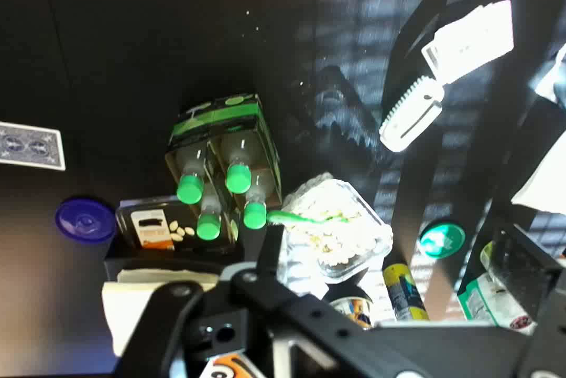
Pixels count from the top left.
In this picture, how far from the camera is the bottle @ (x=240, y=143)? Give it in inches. 17.5 inches.
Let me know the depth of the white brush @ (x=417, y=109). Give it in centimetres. 51.4 centimetres.
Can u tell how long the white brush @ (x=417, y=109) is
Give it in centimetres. 11.0 centimetres.
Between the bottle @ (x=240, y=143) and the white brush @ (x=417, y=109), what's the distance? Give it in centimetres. 23.9 centimetres.
